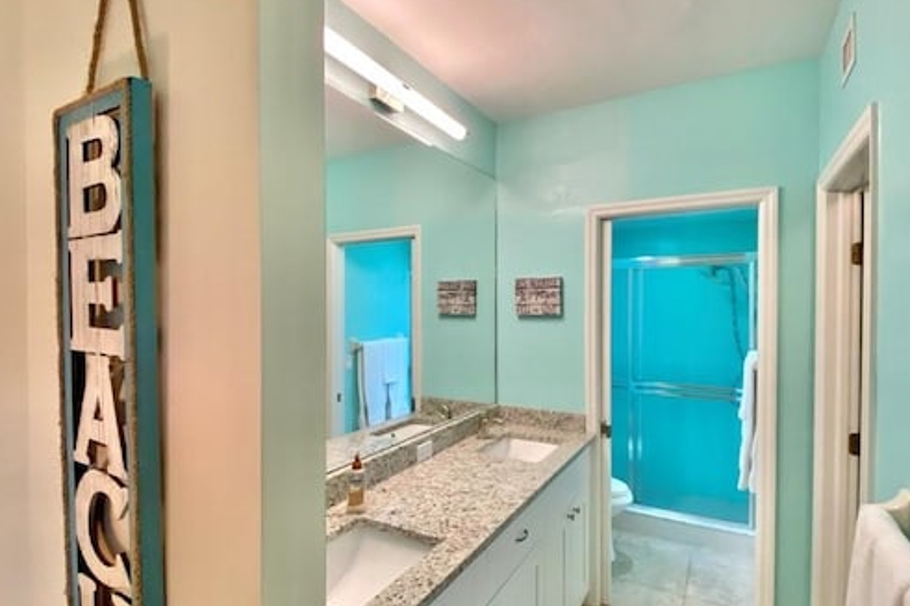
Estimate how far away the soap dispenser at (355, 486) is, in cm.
157.3
